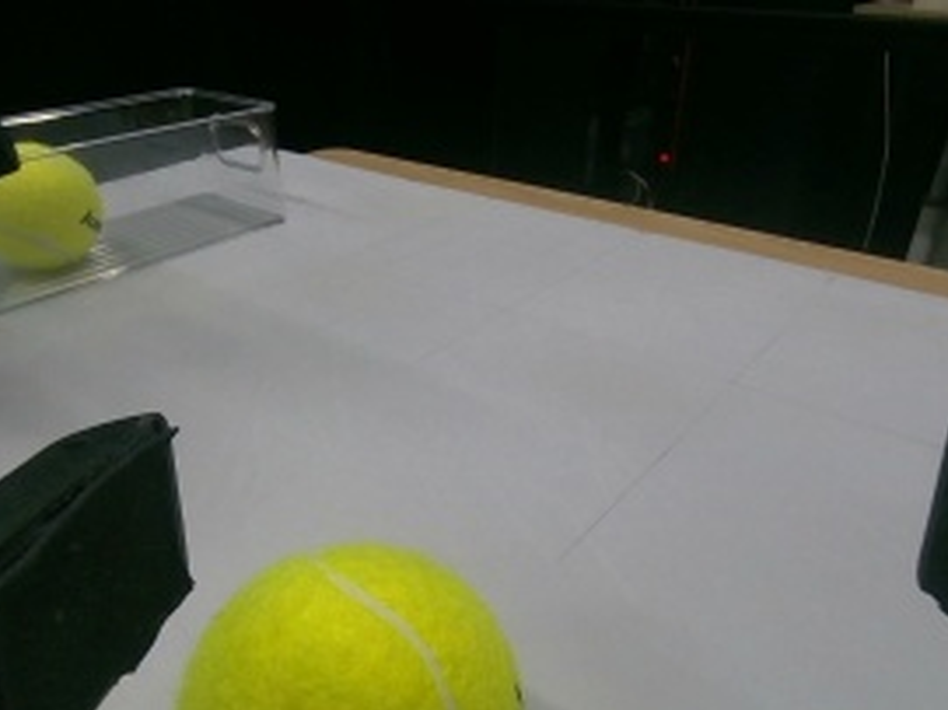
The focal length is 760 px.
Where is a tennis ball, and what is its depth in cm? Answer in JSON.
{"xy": [348, 704], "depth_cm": 11.9}
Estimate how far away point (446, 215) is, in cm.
50.8
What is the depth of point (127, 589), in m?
0.079
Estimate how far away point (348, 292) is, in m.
0.401
